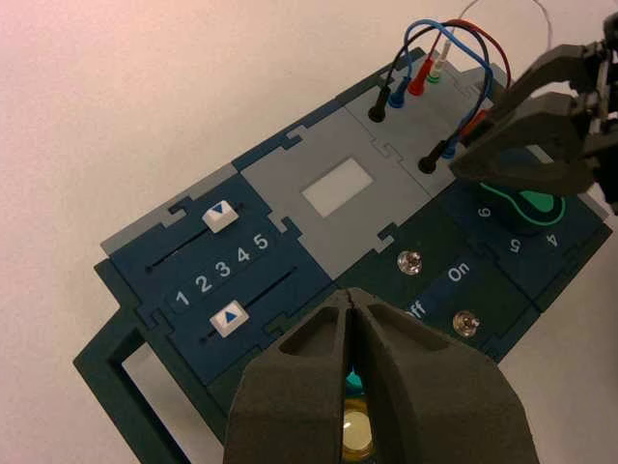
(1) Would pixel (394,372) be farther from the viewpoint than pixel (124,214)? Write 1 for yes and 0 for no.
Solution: 0
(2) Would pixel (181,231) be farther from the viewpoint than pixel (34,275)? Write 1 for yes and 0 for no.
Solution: 0
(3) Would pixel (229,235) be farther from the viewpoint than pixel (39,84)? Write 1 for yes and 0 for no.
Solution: 0
